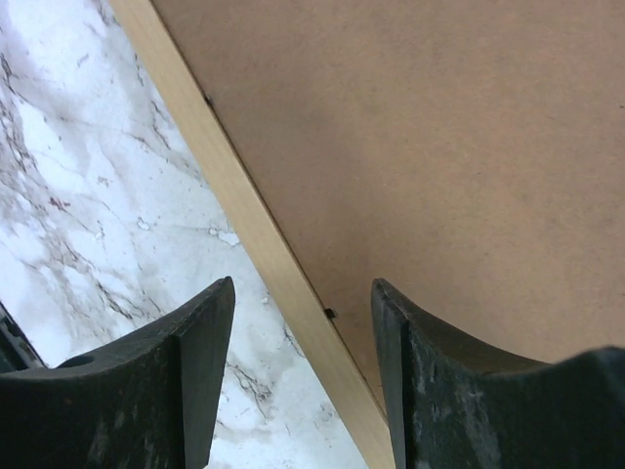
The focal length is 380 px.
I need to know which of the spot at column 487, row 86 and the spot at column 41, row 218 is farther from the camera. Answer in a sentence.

That would be the spot at column 41, row 218.

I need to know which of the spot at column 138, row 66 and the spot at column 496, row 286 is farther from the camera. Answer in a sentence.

That would be the spot at column 138, row 66.

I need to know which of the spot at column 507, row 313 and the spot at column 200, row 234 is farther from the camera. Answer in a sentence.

That would be the spot at column 200, row 234.

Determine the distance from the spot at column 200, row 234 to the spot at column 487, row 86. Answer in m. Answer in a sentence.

They're about 0.163 m apart.

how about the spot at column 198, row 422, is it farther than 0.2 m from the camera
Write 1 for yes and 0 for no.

0

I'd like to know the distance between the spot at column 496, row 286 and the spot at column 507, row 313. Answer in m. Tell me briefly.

Looks like 0.013 m.

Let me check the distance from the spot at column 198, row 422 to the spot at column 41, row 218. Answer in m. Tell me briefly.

0.203 m

